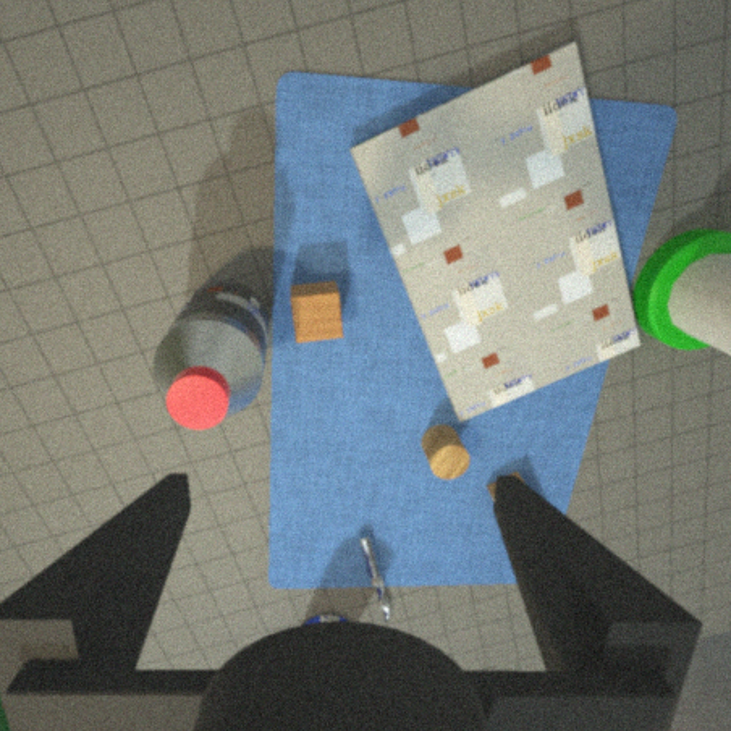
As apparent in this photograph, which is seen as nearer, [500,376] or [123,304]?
[123,304]

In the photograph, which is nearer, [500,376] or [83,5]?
[83,5]

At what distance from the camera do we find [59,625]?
0.341ft

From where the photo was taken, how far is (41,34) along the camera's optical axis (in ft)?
0.991

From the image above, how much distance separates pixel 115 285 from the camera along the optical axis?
1.189 feet

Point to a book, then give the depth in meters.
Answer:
(505, 233), 0.369 meters

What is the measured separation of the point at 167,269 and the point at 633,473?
17.09 inches

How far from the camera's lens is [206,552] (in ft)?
1.513

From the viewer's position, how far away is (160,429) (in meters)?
0.410

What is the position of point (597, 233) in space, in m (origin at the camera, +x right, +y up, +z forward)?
(0.163, 0.093, 0.378)

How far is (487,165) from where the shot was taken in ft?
1.147

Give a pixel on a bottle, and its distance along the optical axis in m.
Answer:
[214,354], 0.276 m

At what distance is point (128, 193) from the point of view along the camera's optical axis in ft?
1.119

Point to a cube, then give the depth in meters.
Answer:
(316, 311), 0.353 meters

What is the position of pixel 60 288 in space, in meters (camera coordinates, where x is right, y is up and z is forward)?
(-0.212, 0.054, 0.358)

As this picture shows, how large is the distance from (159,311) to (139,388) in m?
0.065

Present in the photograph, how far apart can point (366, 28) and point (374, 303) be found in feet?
0.570

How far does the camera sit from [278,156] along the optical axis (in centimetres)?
34.3

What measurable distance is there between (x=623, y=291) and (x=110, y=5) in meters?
0.385

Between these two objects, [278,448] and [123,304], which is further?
[278,448]

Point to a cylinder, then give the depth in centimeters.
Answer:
(445, 452), 40.9 centimeters
